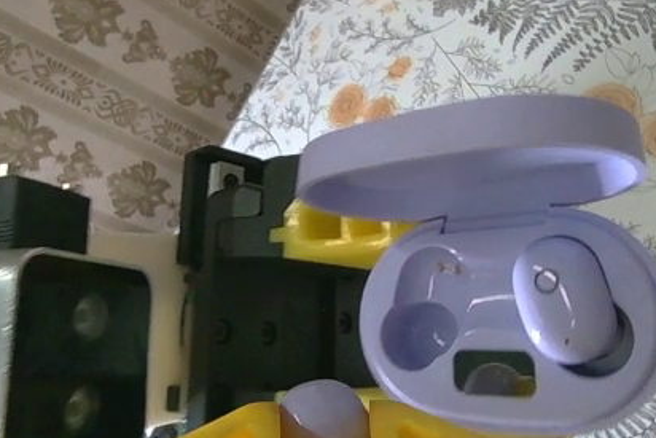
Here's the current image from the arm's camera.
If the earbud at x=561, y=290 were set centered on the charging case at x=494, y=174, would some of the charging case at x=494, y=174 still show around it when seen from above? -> Yes
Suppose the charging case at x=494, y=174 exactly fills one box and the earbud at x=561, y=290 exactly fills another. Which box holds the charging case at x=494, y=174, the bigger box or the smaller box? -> The bigger box
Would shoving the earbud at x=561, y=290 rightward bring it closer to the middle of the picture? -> No
